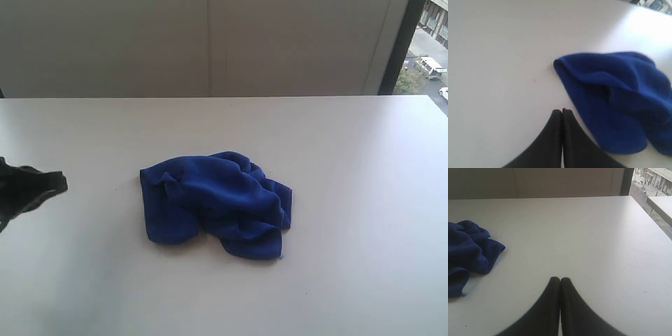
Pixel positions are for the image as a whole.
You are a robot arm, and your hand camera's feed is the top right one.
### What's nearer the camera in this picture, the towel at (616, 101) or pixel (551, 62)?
the towel at (616, 101)

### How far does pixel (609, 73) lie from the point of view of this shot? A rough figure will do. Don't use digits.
two hundred ninety-two millimetres

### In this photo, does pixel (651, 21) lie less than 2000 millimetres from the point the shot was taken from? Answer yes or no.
yes

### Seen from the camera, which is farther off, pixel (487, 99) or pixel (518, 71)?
pixel (518, 71)

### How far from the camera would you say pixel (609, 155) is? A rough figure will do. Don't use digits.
two hundred fifty-seven millimetres

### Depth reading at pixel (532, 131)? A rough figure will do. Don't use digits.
two hundred thirty millimetres

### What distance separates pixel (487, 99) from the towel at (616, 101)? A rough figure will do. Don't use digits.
one hundred eighty-eight millimetres

